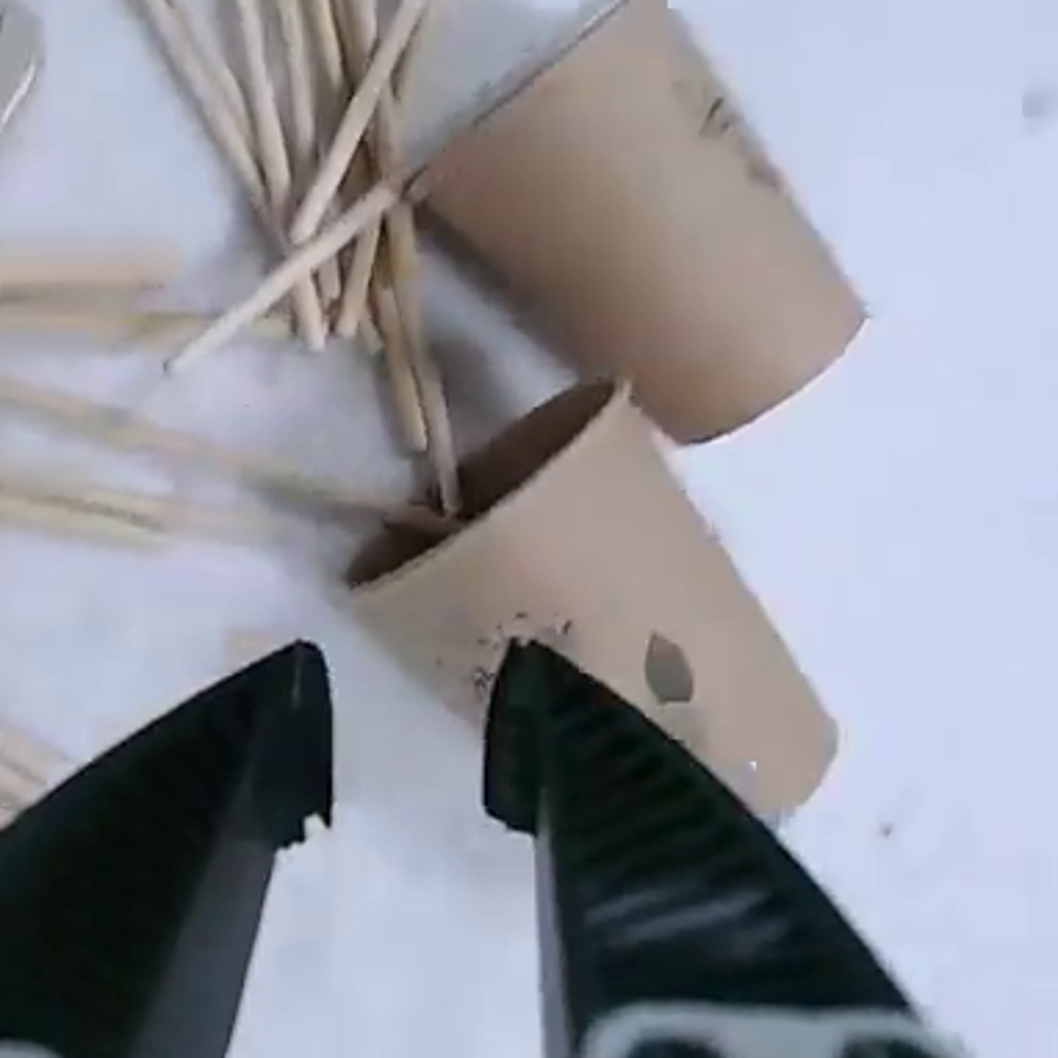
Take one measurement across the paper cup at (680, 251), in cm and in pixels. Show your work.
Physical size ≈ 8.8 cm
Endpoints: (532, 76), (799, 390)
Size in pixels = √((799 - 532)² + (390 - 76)²) = 412 px
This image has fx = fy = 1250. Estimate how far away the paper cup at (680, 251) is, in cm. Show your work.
Depth = focal length × physical size / size in pixels = 1250 × 8.8 / 412 = 26.7 cm
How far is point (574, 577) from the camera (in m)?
0.230
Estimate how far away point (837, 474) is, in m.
0.328
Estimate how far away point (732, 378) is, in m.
0.266
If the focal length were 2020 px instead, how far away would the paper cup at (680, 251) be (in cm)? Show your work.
Depth = focal length × physical size / size in pixels = 2020 × 8.8 / 412 = 43.1 cm
